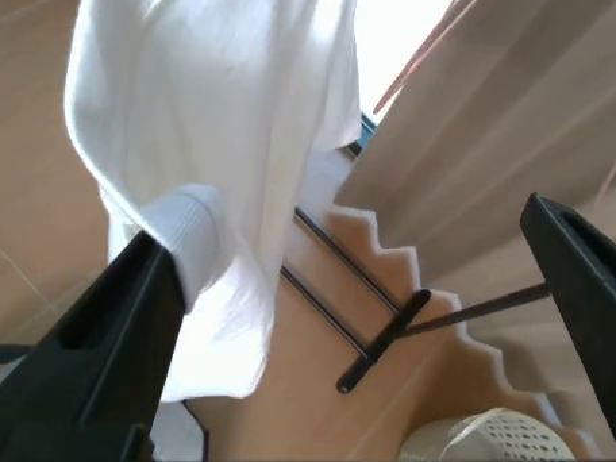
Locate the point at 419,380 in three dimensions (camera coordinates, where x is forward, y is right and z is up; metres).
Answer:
(1.257, 0.329, -0.438)

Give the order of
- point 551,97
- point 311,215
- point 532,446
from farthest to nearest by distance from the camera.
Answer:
point 311,215 > point 532,446 > point 551,97

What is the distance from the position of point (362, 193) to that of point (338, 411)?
0.612 m

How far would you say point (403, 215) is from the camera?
3.759 feet

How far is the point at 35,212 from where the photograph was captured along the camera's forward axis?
3.919ft

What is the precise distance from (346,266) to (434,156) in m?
0.485

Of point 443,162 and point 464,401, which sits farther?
point 464,401

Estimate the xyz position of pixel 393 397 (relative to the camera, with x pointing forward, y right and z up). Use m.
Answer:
(1.227, 0.247, -0.476)

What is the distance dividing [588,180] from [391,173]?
48.0 centimetres

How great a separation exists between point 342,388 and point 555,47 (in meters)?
0.960

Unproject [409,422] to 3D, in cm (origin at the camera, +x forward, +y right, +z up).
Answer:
(121.7, 29.2, -54.3)

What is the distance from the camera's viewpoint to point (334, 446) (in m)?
1.163

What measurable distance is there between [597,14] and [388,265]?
90.3 centimetres

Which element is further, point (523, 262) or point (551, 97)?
point (523, 262)

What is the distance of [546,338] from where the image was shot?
1076 mm

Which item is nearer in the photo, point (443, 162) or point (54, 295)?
point (443, 162)

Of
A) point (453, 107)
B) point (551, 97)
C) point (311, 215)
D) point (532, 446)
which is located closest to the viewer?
point (551, 97)

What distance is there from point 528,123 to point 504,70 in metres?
0.095

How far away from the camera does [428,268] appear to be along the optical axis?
1.260 metres

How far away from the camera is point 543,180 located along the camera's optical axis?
0.766 m

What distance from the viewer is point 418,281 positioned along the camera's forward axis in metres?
1.333

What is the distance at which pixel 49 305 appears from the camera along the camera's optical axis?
1.137 metres

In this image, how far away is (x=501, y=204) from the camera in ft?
2.905
